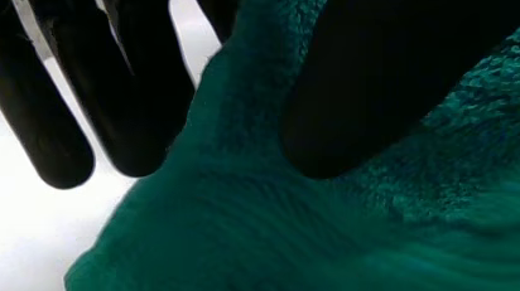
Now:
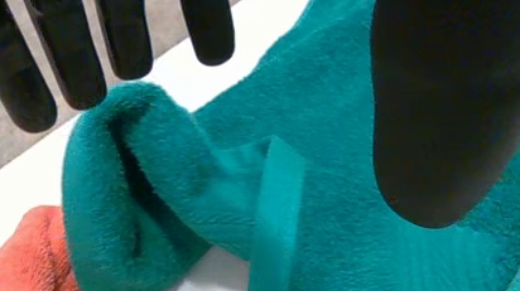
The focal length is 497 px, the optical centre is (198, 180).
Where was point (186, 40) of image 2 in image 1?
out of view
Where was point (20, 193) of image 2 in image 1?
out of view
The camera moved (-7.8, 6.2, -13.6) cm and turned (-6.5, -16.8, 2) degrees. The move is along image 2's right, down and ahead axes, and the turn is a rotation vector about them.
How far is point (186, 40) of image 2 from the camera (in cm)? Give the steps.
Match in image 1: out of view, so can't triangulate
Depth ≈ 70.5 cm
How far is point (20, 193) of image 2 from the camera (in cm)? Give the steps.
Match in image 1: out of view, so can't triangulate
Depth ≈ 55.2 cm
